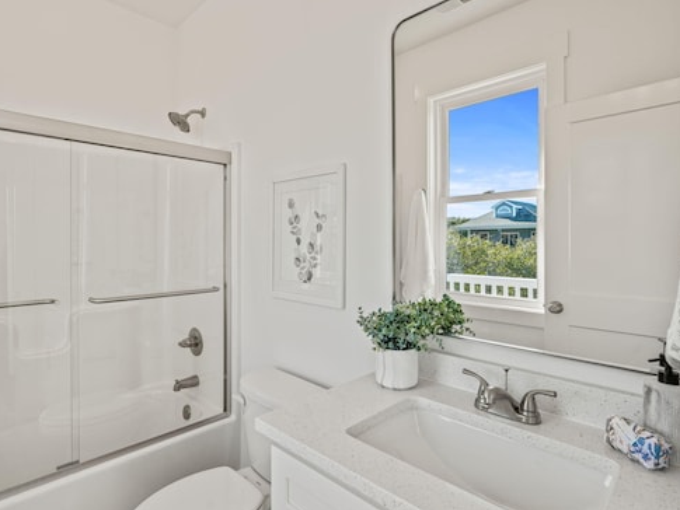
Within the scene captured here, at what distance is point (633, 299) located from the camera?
91 cm

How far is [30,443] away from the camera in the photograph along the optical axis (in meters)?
1.40

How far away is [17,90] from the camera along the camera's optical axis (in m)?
1.79

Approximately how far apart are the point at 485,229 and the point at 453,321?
0.27 m

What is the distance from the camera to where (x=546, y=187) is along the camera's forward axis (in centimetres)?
101

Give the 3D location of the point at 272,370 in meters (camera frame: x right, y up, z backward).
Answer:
(-0.29, -0.48, -1.64)

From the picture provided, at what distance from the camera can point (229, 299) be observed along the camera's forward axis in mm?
1923

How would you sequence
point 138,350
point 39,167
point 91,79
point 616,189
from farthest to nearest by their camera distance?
point 91,79, point 138,350, point 39,167, point 616,189

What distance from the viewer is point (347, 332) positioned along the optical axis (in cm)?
145

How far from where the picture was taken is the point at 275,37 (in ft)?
5.52

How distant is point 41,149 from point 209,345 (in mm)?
1090

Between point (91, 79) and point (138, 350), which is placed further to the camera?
point (91, 79)

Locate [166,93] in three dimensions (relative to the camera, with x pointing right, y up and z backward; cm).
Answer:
(-110, 102, -238)

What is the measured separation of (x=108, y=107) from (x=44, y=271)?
1.16 metres

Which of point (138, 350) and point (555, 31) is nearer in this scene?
point (555, 31)

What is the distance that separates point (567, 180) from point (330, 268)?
0.80 meters

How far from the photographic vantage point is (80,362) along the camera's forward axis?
1513 millimetres

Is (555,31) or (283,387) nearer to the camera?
(555,31)

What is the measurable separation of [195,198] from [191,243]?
0.69 feet

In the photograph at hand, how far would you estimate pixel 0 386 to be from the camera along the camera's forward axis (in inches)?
53.9

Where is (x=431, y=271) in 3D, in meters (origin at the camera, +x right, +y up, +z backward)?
(0.27, -0.05, -1.22)

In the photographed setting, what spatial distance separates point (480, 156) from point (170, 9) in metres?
2.08

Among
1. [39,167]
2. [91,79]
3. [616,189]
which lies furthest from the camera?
[91,79]
